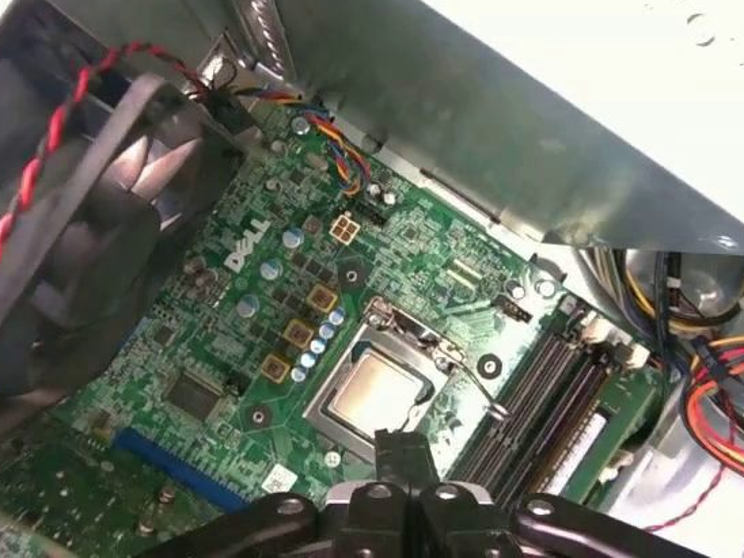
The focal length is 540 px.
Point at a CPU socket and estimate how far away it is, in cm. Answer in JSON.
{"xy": [387, 380], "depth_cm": 23.7}
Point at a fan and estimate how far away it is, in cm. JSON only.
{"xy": [64, 265], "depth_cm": 12.2}
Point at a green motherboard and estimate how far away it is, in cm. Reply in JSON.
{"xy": [215, 384], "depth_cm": 23.9}
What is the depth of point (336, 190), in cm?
24.1
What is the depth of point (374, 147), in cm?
25.1
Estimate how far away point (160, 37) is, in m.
0.160
